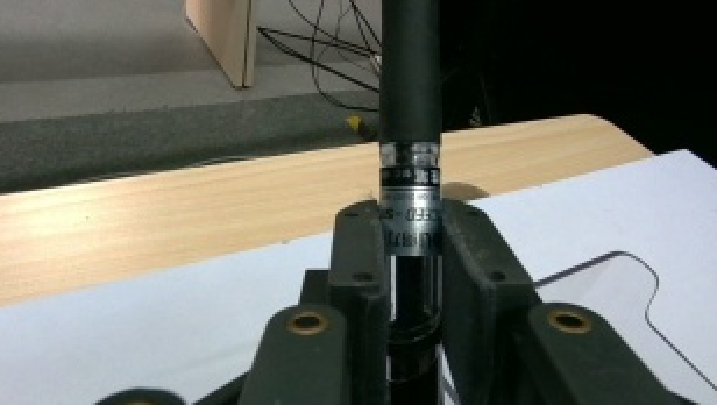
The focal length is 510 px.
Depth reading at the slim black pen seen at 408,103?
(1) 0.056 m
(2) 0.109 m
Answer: 2
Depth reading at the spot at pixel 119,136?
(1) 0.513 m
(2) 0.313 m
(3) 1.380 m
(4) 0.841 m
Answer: 3
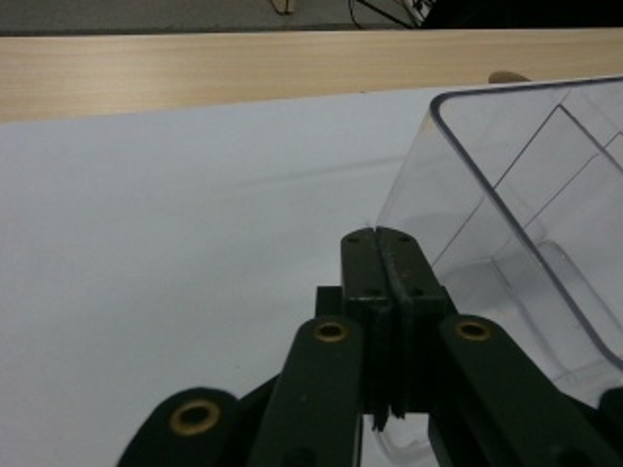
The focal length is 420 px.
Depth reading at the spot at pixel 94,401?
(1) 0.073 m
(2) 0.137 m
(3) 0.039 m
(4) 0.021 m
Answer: 2
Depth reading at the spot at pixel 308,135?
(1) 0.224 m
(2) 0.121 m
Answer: 1
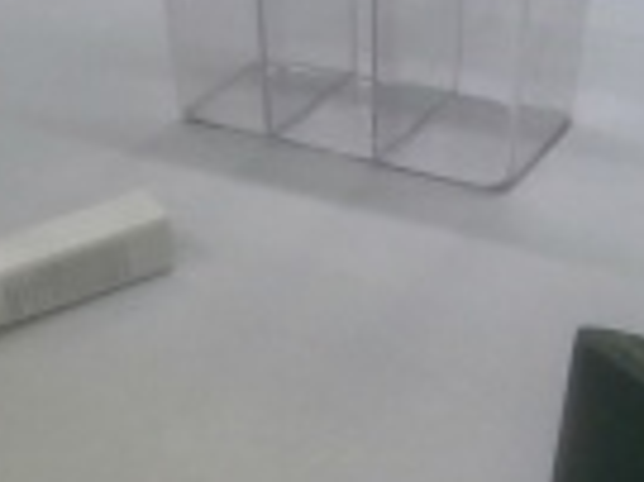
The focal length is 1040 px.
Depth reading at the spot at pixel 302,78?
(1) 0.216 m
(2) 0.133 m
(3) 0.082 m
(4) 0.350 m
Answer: 4
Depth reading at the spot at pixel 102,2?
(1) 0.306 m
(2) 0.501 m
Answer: 2
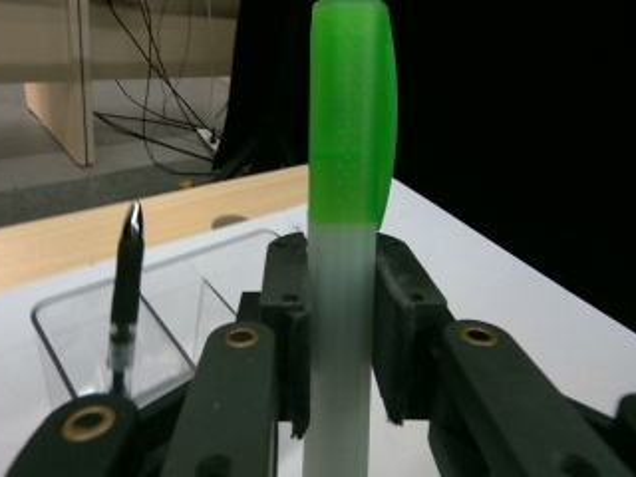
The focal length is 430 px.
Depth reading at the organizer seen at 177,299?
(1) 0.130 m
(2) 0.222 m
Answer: 2
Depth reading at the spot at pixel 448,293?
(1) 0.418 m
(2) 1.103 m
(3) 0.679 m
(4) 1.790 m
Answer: 1
